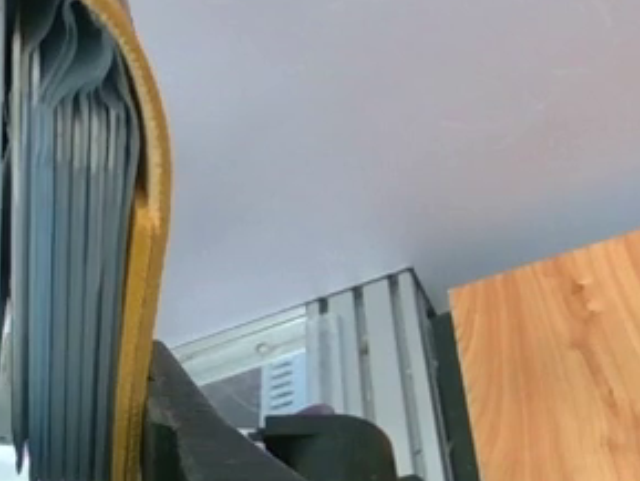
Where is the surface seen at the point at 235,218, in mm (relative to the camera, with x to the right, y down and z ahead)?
(-69, -18, 766)

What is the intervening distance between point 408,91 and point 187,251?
0.217m

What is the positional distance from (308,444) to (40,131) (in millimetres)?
387

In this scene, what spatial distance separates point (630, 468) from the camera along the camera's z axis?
58.8 cm

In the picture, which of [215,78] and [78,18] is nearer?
[78,18]

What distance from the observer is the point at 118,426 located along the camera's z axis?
0.405ft

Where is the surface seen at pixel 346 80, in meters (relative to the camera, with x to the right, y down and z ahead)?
(0.016, -0.113, 0.699)

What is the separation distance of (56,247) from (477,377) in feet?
1.930

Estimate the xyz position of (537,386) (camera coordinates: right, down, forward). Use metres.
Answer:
(0.133, 0.094, 0.658)

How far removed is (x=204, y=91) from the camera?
2.299ft

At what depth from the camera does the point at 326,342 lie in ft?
2.541

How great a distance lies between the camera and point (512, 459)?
24.47 inches

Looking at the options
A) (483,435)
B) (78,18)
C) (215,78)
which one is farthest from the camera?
(215,78)

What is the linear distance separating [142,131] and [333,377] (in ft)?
2.076

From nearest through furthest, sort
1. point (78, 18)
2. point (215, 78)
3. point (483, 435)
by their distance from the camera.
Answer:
point (78, 18) → point (483, 435) → point (215, 78)

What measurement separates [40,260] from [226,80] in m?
0.588

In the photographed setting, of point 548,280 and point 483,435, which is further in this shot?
point 548,280

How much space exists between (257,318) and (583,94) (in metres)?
0.306

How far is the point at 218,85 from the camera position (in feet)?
2.291

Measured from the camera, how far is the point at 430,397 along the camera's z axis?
0.689 meters

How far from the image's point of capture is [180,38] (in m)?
0.675

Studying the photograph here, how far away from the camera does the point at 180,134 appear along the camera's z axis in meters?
0.720

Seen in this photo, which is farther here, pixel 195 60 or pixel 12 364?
pixel 195 60
